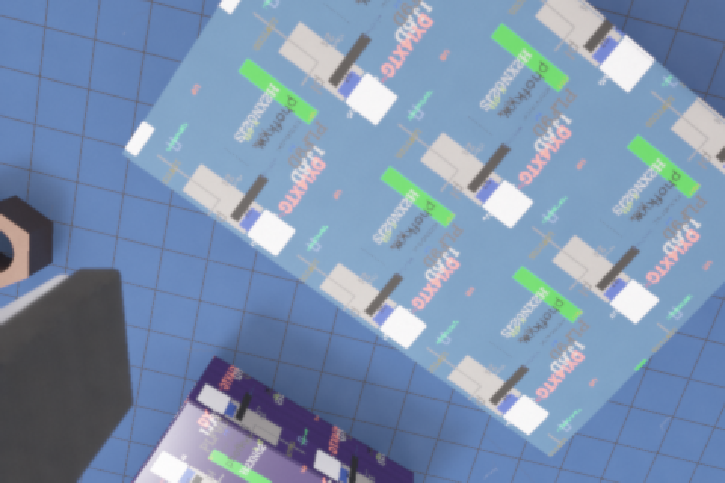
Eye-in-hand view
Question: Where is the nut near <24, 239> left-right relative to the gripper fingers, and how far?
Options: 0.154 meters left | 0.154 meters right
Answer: 0.154 meters left

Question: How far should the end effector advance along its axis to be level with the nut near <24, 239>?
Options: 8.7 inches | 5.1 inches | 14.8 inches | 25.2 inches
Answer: 5.1 inches

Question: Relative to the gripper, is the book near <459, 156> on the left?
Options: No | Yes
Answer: No

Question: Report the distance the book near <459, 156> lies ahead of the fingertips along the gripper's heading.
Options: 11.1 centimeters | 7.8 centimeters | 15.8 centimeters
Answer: 11.1 centimeters

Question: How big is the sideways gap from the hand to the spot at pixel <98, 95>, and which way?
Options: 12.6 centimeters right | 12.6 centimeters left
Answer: 12.6 centimeters left

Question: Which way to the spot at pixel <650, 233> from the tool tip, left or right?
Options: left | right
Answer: right

